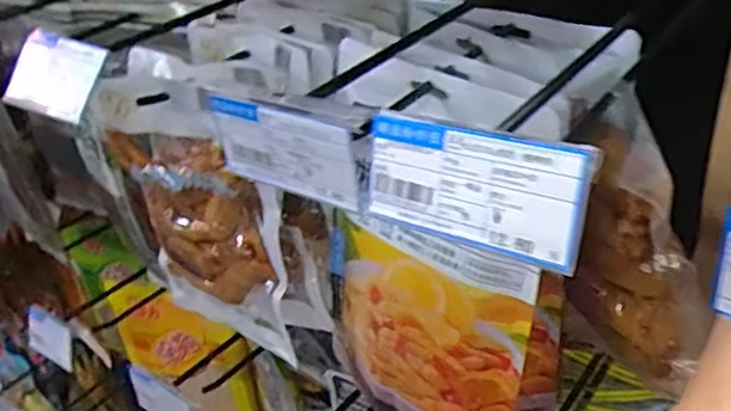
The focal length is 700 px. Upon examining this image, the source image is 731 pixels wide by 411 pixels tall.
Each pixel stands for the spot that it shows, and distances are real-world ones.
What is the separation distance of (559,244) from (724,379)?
6.3 cm

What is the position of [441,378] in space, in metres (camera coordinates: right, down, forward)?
(0.046, 0.104, 0.423)

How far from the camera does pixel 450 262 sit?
1.288ft

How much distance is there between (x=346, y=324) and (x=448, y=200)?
26.8 cm

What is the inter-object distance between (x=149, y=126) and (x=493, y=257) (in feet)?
0.814

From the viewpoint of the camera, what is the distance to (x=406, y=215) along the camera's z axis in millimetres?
254

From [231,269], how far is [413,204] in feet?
0.895

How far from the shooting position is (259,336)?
50.8cm

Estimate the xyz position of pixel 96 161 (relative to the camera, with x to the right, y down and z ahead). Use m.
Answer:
(-0.220, -0.036, 0.572)

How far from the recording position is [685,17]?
459 mm

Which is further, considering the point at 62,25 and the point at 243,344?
the point at 243,344

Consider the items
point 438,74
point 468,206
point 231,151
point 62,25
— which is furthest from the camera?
point 62,25

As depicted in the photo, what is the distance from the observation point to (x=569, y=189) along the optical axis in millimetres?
216

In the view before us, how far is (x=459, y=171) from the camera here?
23.9cm

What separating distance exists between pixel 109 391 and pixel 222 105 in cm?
88.1

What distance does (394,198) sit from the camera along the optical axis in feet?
0.843

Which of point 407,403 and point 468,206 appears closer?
point 468,206

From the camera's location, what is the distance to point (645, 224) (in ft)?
1.057

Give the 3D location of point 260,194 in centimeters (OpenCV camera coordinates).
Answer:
(-6.6, -0.7, 44.1)

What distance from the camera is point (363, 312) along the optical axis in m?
0.464

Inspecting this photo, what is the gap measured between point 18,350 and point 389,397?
101.9cm

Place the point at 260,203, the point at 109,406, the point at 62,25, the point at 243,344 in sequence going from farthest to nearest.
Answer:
1. the point at 109,406
2. the point at 243,344
3. the point at 62,25
4. the point at 260,203

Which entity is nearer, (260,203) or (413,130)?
(413,130)
